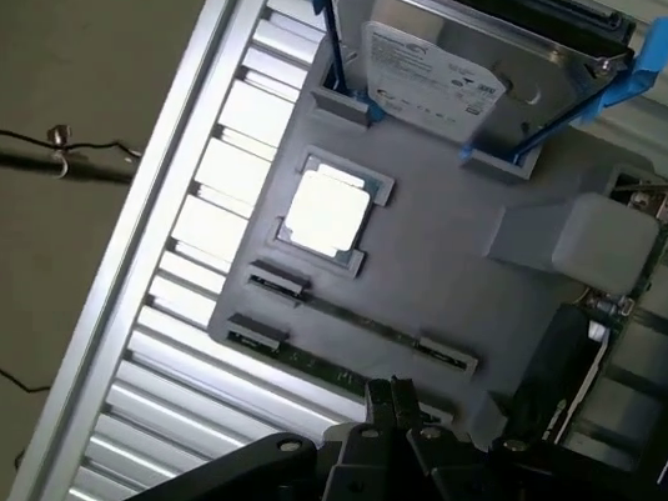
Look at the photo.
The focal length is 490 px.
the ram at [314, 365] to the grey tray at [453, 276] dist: 100 mm
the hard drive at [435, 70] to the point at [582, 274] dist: 98 mm
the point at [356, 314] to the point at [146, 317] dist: 139 mm
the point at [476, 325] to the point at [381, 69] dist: 163 mm
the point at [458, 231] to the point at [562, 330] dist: 83 mm
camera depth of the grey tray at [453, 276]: 299 mm
